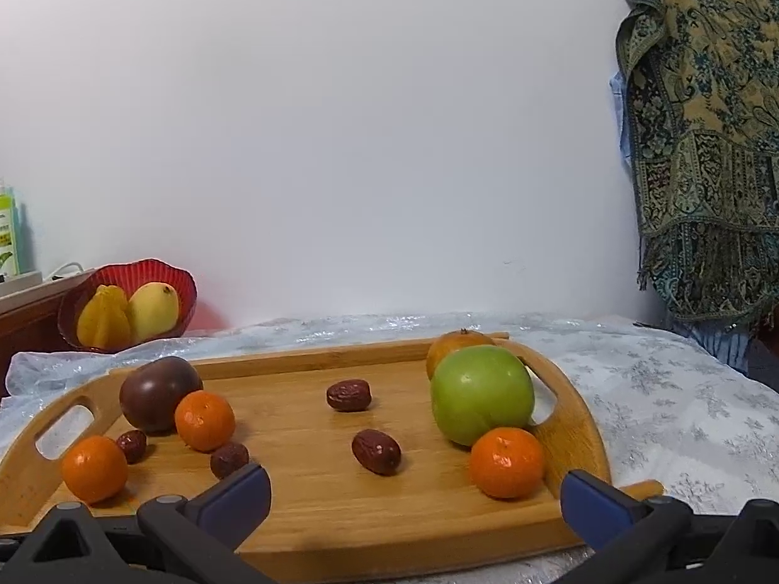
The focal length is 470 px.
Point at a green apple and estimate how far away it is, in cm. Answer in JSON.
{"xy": [480, 388], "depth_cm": 24.7}
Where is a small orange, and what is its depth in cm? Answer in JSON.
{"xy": [508, 456], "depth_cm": 21.4}
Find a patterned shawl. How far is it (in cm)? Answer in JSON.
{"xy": [756, 203], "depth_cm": 57.1}
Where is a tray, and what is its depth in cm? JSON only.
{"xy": [445, 527], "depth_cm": 18.0}
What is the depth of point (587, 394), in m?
0.350
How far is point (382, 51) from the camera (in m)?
0.615
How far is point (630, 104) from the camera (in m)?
0.608
